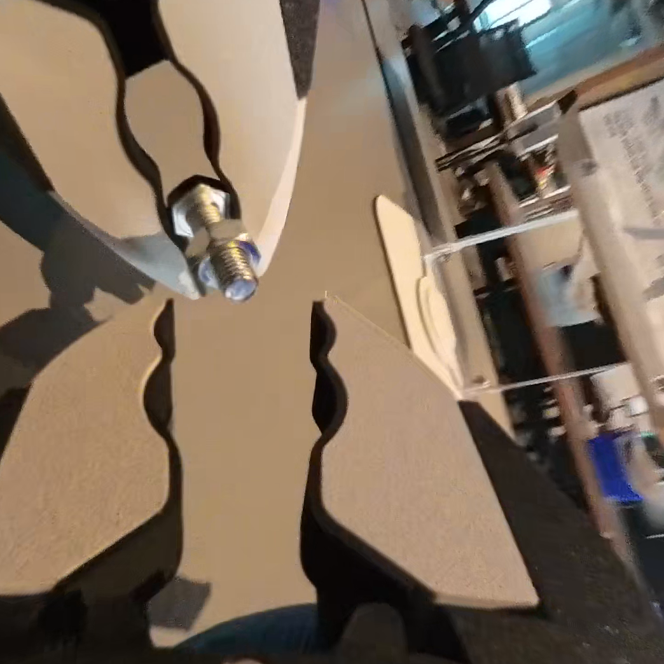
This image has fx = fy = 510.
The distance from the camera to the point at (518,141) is 3.927 meters.
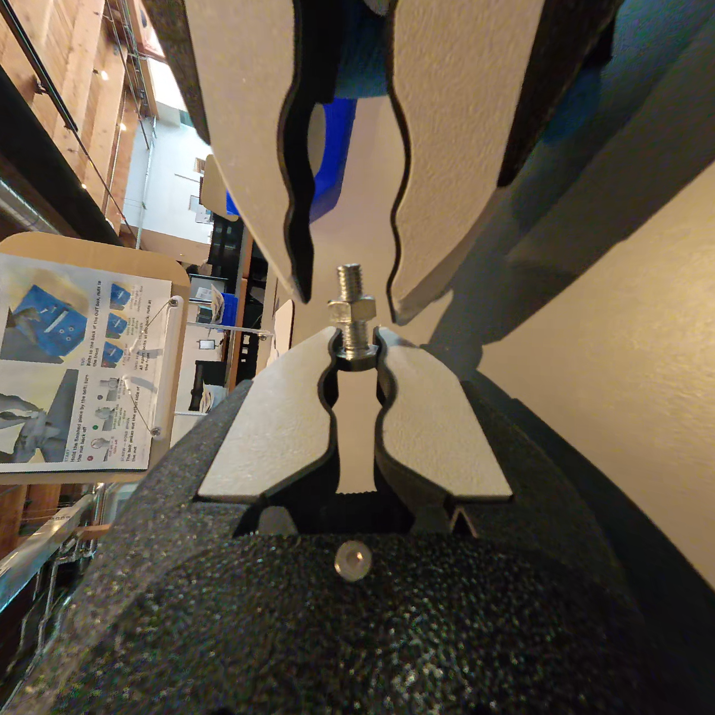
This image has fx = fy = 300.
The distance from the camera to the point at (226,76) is 0.071 meters.
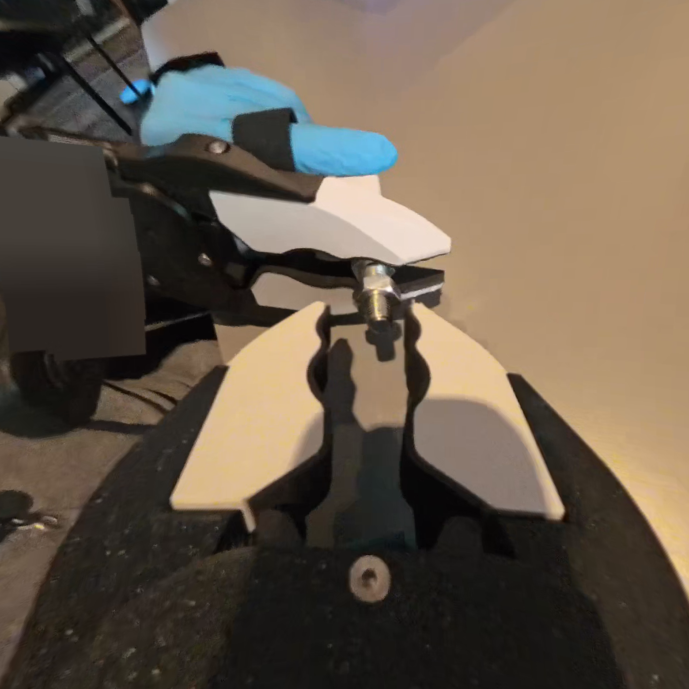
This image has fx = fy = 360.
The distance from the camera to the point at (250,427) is 0.079 meters.
